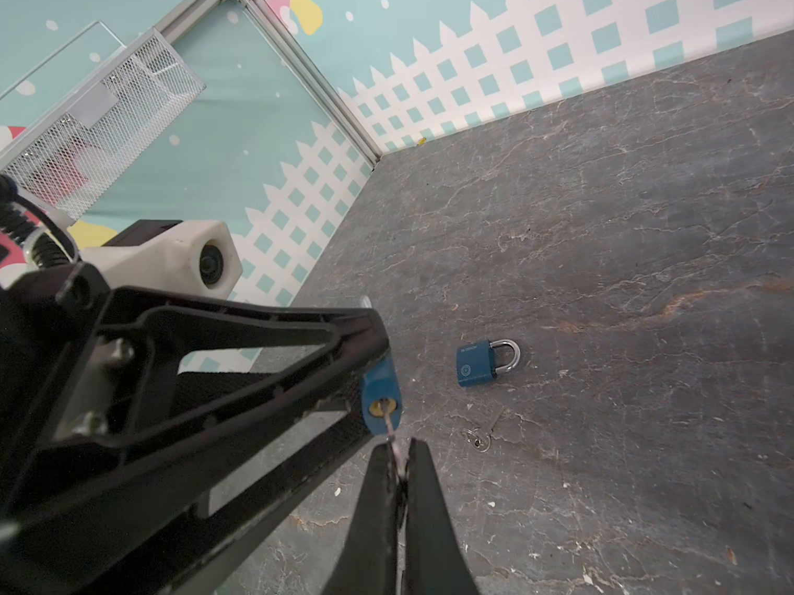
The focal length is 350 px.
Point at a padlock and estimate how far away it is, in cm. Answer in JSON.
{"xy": [474, 358], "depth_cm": 33.8}
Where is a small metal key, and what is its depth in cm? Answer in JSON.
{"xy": [480, 437], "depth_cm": 30.5}
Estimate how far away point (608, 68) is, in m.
0.49
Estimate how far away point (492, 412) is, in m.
0.31
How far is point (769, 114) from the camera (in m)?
0.31
